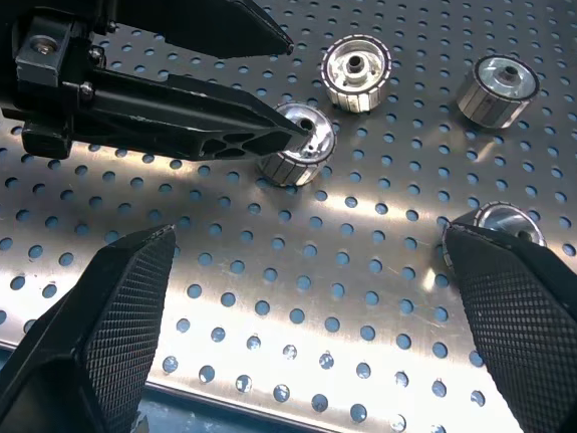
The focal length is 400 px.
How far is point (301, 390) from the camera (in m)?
0.179
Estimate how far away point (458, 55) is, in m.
0.294
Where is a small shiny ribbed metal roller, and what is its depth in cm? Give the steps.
Location: (355, 65)
Edges: (356, 35), (356, 112)
Apparent size = 112 - 35 = 77 px
Real size: about 4.7 cm
Depth = focal length * real size / apparent size = 400 * 4.7 / 77 = 24.4 cm
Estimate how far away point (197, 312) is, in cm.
19.5
